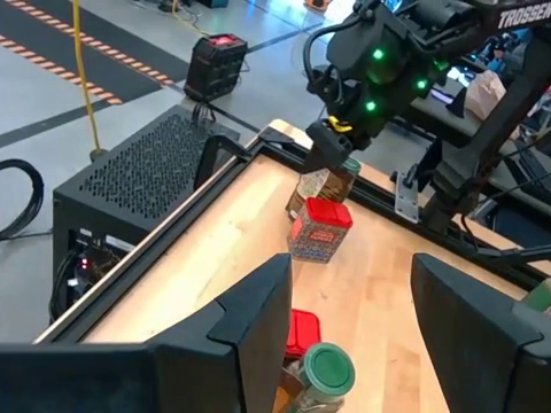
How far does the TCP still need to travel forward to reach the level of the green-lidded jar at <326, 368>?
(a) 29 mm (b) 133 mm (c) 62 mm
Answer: (b)
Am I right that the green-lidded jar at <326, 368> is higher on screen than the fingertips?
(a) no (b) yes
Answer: (a)
